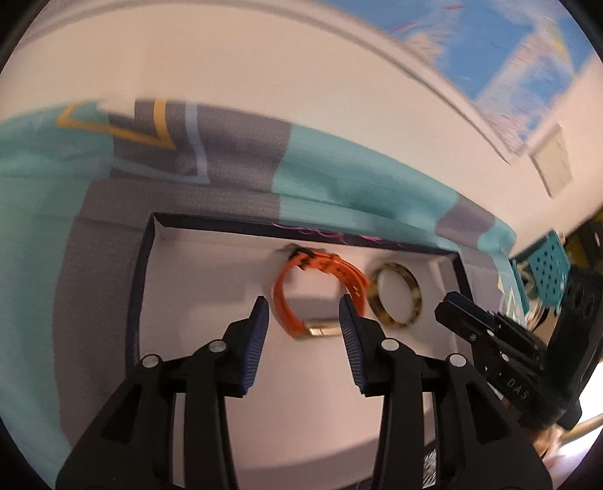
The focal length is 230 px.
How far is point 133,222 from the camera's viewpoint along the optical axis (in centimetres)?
13.2

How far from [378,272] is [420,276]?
0.069 meters

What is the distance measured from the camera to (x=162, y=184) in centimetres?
15.6

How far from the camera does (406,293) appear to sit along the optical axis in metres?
0.203

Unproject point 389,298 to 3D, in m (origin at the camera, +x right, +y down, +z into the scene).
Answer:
(0.075, 0.049, 0.191)

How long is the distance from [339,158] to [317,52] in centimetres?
10.2

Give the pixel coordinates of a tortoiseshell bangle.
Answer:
[394, 322]

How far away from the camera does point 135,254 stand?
0.124 meters

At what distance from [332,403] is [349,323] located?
0.263 ft

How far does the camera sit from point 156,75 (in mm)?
122

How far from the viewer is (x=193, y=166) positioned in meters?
0.191

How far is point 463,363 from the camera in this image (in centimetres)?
6.0

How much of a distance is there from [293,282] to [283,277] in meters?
0.018

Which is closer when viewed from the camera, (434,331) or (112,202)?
(112,202)

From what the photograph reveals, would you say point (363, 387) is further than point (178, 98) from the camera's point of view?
No

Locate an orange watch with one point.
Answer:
[286,302]

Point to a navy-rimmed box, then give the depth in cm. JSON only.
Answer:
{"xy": [141, 287], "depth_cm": 10.5}

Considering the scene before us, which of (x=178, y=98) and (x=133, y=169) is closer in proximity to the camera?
(x=178, y=98)

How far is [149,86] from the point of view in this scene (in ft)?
0.422

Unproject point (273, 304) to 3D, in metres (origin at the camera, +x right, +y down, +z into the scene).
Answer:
(-0.020, 0.041, 0.150)
